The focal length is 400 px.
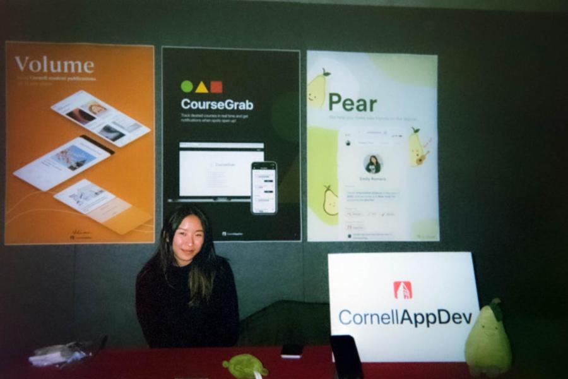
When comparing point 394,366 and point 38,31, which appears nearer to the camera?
point 394,366

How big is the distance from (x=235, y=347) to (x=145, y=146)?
106cm

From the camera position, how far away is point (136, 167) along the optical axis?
1.99 meters

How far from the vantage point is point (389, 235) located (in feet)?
6.80

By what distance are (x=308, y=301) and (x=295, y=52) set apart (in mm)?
1275

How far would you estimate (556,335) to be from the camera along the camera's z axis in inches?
82.7

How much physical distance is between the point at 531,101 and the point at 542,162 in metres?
0.33

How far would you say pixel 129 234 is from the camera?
6.47 feet

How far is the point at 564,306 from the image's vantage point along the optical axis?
2.14m

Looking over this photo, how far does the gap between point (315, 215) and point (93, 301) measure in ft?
3.86

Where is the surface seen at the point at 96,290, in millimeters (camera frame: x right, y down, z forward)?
(-916, 496, 1954)

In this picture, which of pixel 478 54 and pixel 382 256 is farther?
pixel 478 54

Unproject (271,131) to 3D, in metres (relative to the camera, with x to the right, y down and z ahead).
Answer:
(-0.07, -0.30, 2.03)

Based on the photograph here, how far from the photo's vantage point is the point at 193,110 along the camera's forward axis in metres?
2.01

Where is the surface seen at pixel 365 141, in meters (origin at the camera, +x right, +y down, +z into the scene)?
(0.43, -0.25, 2.08)

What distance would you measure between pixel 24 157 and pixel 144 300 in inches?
35.6

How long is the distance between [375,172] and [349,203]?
0.21 metres

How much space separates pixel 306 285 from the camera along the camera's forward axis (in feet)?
6.66

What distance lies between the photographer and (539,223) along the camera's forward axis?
215cm

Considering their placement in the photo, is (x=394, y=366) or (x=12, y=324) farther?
(x=12, y=324)

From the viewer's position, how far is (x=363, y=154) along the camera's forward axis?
2.07m
